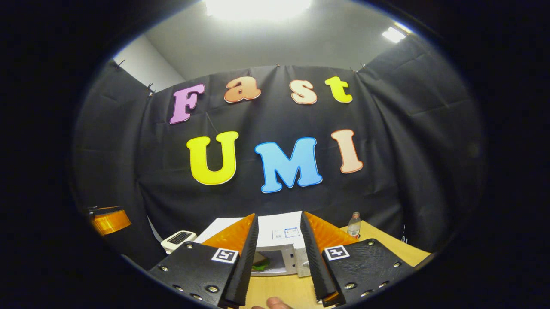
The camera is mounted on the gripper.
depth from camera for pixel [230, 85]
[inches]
29 inches.
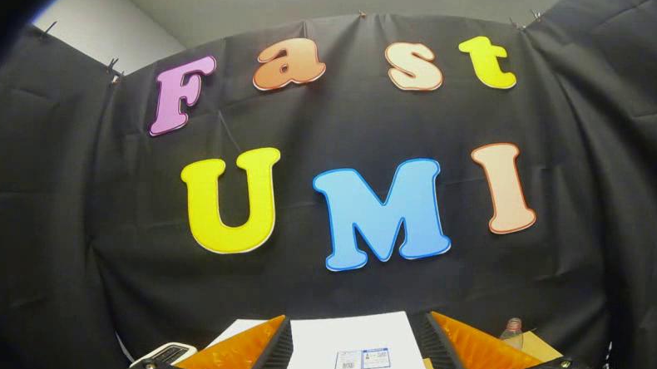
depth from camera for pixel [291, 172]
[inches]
28 inches.
